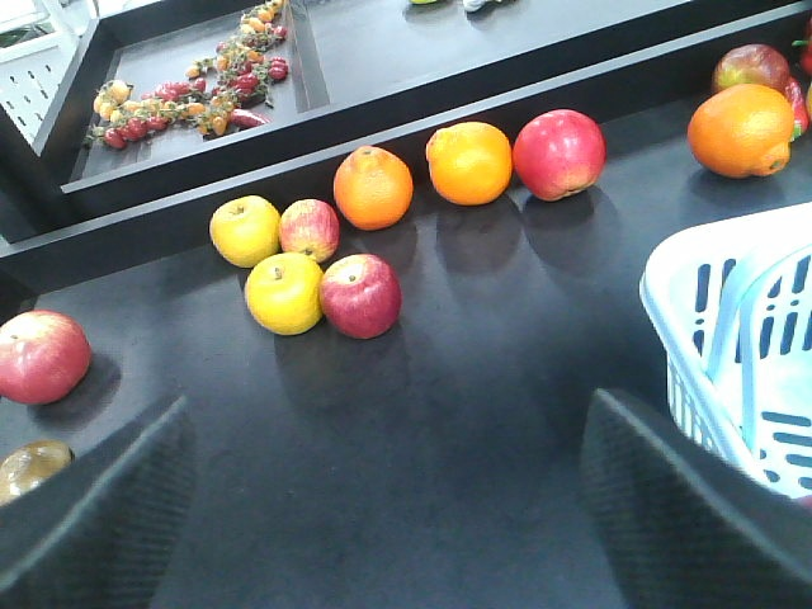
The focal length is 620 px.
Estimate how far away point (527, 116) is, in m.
0.750
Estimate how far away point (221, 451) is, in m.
0.556
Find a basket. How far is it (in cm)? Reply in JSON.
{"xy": [726, 294], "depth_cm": 42.9}
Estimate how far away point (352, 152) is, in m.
0.742
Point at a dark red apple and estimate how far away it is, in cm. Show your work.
Location: (560, 149)
Edges: (540, 115), (578, 191)
Apparent span = √((578 − 540)² + (191 − 115)²) = 85 px
Real span ≈ 8.9 cm
Distance = focal length × real span / apparent span = 620 × 8.9 / 85 = 64.9 cm
